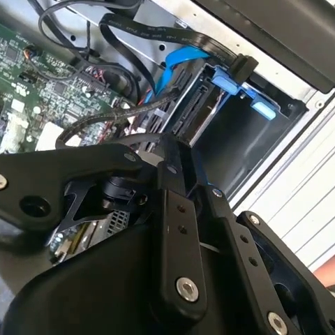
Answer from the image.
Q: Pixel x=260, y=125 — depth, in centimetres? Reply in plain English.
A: Estimated at 22.1 cm.
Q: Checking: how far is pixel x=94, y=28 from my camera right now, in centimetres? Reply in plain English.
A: Its depth is about 29.7 cm.
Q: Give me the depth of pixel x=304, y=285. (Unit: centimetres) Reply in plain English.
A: Close to 9.0 cm.
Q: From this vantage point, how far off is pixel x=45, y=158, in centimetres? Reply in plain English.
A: That's 8.7 cm.
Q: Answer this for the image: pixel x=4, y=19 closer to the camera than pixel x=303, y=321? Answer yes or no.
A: No
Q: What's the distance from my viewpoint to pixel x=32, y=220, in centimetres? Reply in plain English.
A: That's 6.6 cm.
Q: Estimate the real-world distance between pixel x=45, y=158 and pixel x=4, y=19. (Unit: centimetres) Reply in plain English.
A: My estimate is 29.8 cm.
